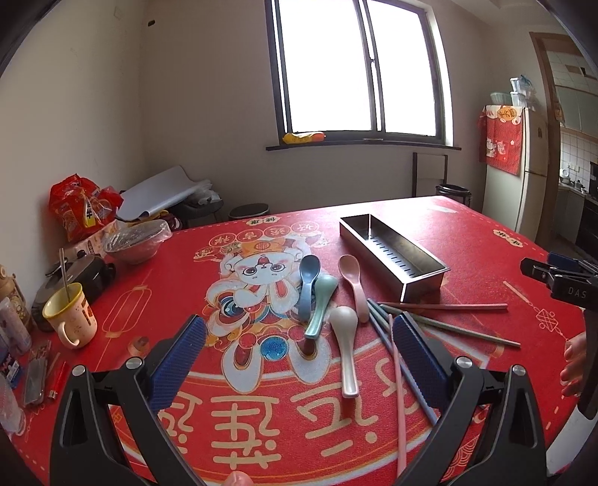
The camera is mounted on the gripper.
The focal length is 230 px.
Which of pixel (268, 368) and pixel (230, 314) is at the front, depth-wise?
Pixel (268, 368) is nearer the lens.
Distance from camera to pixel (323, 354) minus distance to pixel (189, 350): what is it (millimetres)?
About 155 mm.
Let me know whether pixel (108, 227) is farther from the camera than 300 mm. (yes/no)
yes
